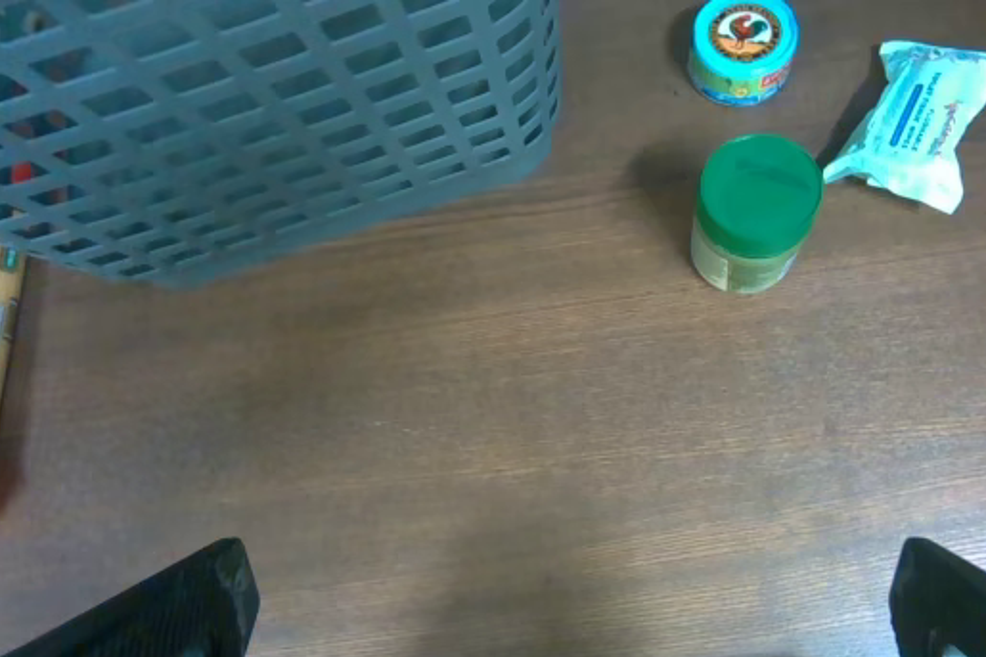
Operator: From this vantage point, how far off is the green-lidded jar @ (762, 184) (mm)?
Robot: 339 millimetres.
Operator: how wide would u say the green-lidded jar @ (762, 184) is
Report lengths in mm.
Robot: 62 millimetres.
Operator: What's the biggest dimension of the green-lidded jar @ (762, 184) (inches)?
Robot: 4 inches.
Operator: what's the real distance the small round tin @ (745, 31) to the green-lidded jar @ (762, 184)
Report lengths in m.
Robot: 0.16 metres.
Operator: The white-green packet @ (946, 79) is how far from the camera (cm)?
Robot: 40 centimetres.
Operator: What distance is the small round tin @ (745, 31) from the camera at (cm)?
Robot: 43 centimetres.
